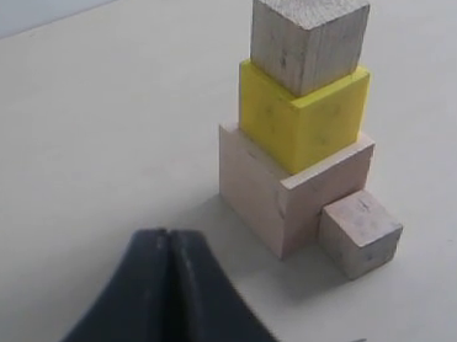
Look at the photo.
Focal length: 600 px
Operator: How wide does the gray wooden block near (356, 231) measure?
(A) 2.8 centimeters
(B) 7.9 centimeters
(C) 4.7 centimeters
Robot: C
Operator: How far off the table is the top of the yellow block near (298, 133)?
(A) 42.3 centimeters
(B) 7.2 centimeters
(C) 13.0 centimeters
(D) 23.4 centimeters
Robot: C
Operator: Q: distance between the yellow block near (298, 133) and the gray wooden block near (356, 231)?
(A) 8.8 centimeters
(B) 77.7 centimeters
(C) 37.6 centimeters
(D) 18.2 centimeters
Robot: A
